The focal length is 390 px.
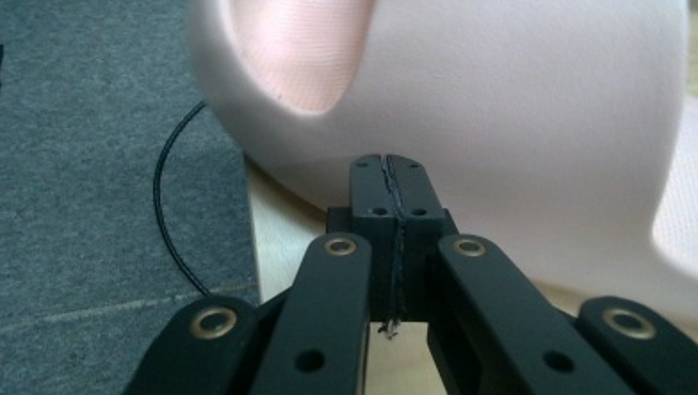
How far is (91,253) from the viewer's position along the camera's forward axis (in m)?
0.705

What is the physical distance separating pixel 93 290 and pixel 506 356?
0.799 meters

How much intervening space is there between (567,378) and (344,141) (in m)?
0.097

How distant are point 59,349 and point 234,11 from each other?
2.378ft

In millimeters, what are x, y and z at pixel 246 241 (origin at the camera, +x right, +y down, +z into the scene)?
(-199, 85, 761)

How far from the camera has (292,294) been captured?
63 mm

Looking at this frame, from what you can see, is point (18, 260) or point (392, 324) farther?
point (18, 260)

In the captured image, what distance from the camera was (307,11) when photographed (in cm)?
15.9

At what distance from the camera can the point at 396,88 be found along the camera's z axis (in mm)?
133

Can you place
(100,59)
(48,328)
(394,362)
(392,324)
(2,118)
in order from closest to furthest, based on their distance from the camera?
(392,324) < (394,362) < (48,328) < (2,118) < (100,59)

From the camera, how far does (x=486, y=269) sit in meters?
0.069

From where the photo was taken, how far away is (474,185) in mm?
136

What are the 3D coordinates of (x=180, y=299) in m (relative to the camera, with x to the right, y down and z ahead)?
(-0.302, 0.184, 0.700)

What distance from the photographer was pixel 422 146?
13.0cm

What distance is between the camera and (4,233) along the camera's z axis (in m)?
0.696

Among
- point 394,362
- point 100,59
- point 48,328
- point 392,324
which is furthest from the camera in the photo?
point 100,59

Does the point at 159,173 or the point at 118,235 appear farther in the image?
the point at 159,173

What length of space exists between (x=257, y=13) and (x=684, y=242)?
20.3cm

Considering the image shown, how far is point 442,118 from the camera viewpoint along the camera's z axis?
134 millimetres

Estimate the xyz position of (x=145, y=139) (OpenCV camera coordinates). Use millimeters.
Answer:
(-423, -120, 809)

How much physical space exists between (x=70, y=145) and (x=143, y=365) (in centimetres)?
90.7

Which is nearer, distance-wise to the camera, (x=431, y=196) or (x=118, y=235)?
(x=431, y=196)

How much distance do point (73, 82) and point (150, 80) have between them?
0.152 metres
